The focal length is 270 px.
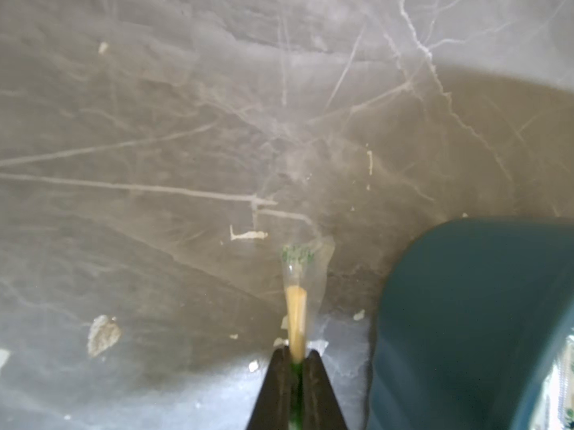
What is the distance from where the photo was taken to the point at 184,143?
8.9 centimetres

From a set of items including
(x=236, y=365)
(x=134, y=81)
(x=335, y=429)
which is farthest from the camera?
(x=236, y=365)

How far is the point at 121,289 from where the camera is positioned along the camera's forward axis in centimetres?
8.9

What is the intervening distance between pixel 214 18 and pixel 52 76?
50 millimetres

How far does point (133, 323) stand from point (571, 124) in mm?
218

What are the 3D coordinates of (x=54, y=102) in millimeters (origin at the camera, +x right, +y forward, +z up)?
(-67, 79, 31)

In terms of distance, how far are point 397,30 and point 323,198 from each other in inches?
2.67

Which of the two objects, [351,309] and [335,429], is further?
[351,309]

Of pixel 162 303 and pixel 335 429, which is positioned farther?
pixel 162 303

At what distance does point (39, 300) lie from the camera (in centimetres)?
8.4

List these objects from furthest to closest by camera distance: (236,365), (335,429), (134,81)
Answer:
(236,365) → (134,81) → (335,429)

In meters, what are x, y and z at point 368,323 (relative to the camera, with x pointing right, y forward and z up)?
(0.036, 0.117, -0.044)

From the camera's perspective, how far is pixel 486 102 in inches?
4.69

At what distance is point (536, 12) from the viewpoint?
12.1 cm

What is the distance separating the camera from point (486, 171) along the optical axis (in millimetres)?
124

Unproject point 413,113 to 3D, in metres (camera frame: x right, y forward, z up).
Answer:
(0.052, 0.110, 0.040)

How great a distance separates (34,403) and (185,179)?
0.082 metres

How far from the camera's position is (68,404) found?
9.0 centimetres

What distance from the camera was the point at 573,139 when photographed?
5.40 inches

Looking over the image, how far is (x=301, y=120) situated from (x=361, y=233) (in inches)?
1.91

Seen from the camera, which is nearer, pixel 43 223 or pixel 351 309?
pixel 43 223

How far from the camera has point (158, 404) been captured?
0.097 metres

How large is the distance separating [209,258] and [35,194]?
0.053m
